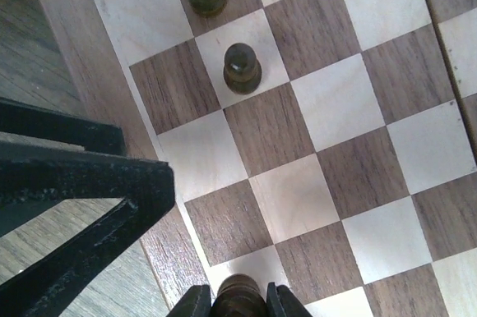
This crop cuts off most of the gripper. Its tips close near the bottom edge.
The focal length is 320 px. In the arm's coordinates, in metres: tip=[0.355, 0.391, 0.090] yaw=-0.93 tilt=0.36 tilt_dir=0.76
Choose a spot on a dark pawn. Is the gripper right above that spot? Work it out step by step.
Dark pawn: at (243, 69)
Going straight down, the gripper lands at: (238, 303)
Gap right in the picture ≈ 0.000 m
Gap up in the picture ≈ 0.072 m
Picture right, in the arm's axes = (cos(yaw), sin(yaw)) = (cos(-0.93), sin(-0.93)) = (0.598, -0.802)
Picture up, in the arm's axes = (-sin(yaw), cos(yaw)) = (0.802, 0.598)
Move = gap right × picture right + gap up × picture up = 0.000 × (0.598, -0.802) + 0.072 × (0.802, 0.598) = (0.058, 0.043) m
New position = tip + move = (0.355, 0.391) + (0.058, 0.043) = (0.413, 0.434) m
Length of the move = √(0.058² + 0.043²) = 0.072 m
Lined up (within 0.02 m)? 0.072 ≥ 0.02, so no
